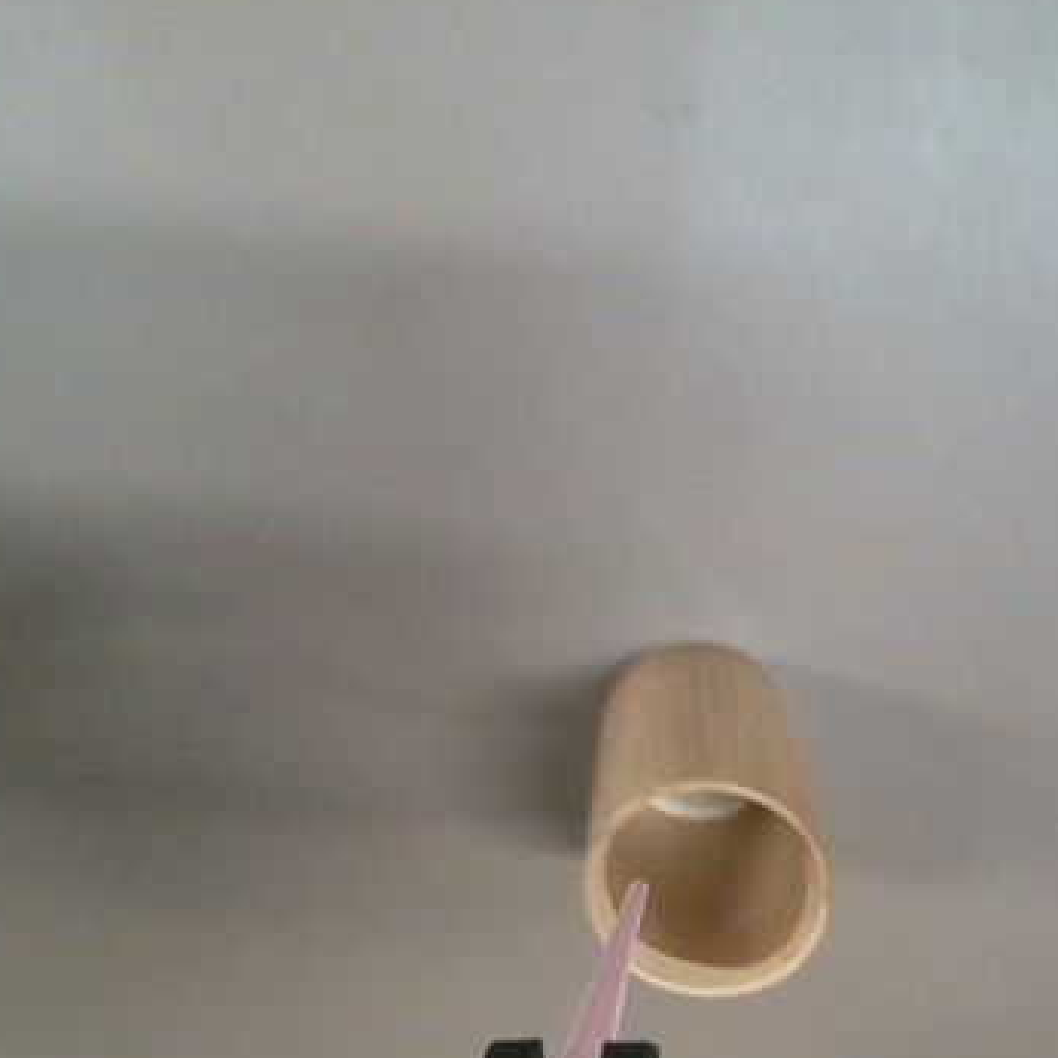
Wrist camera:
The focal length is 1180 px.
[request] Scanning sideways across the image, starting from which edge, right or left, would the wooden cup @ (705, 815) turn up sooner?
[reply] Right.
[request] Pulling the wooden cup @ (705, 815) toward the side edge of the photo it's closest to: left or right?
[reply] Right.
